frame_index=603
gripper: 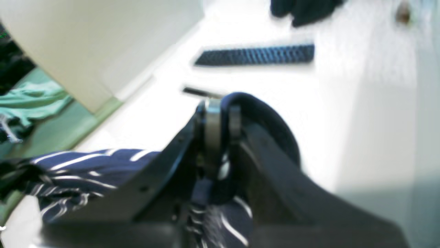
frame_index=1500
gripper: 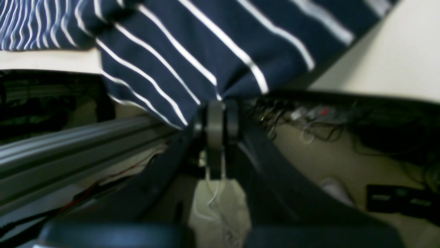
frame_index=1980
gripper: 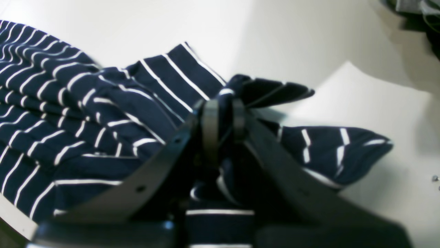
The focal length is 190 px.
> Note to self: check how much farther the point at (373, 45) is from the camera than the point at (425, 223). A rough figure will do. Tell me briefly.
Around 5 cm, I think.
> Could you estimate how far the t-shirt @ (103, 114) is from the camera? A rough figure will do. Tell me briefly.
It's about 18 cm away.
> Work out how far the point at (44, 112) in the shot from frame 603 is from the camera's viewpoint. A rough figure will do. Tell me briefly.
I'd say 71 cm.
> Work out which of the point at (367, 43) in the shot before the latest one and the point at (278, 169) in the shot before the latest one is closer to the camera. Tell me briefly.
The point at (278, 169) in the shot before the latest one is nearer.
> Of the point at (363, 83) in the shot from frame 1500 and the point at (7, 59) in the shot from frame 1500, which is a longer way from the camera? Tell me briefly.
The point at (7, 59) in the shot from frame 1500 is farther.
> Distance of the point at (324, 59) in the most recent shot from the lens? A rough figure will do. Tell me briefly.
Looks like 23 cm.
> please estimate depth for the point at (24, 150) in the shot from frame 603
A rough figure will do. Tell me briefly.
Roughly 61 cm from the viewpoint.
